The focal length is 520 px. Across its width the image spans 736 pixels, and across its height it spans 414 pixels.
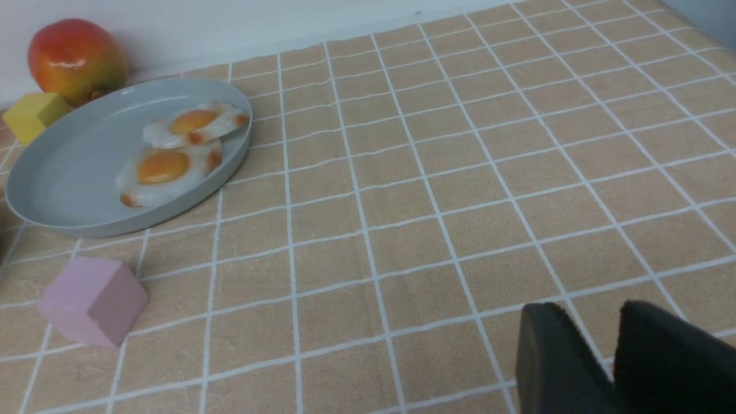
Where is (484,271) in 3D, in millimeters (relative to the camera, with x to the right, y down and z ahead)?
(59, 31, 292)

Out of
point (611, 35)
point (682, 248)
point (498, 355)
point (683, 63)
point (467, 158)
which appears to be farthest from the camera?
point (611, 35)

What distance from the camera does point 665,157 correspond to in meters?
0.338

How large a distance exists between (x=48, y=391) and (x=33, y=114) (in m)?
0.258

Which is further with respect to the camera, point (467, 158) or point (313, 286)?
point (467, 158)

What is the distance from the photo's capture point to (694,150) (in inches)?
13.34

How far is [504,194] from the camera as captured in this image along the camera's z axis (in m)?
0.334

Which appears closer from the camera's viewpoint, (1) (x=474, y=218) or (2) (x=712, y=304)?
(2) (x=712, y=304)

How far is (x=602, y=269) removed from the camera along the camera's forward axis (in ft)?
0.925

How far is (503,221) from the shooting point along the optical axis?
317mm

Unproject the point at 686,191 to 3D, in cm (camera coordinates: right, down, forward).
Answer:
(18.5, -1.5, 31.4)

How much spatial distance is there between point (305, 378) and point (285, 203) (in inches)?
5.29

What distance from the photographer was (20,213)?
359 millimetres

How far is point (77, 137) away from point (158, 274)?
0.653 ft

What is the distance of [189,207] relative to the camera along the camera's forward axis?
363mm

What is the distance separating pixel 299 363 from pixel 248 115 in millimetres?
222

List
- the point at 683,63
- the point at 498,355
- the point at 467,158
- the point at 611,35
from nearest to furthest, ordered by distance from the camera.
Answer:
the point at 498,355 → the point at 467,158 → the point at 683,63 → the point at 611,35

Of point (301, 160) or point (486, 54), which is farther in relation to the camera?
point (486, 54)

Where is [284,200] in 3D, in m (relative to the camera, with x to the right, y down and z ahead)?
(-0.065, -0.011, 0.359)

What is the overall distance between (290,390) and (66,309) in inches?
4.87

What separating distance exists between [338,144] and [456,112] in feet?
0.312

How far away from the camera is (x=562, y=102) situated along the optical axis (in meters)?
0.397

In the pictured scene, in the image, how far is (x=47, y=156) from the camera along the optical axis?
0.425m
